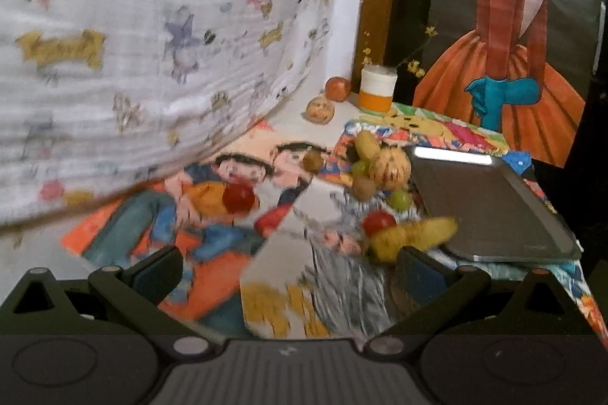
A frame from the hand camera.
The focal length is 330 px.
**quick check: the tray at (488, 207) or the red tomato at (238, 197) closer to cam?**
the red tomato

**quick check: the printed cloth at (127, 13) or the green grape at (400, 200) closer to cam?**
the printed cloth

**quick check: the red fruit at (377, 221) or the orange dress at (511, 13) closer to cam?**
the red fruit

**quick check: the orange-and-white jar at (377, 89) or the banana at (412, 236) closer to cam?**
the banana

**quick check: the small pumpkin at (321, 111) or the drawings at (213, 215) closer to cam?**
the drawings

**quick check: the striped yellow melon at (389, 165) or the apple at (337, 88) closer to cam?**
the striped yellow melon

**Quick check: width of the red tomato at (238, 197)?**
3.3 centimetres

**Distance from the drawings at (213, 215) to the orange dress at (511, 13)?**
101.5 centimetres

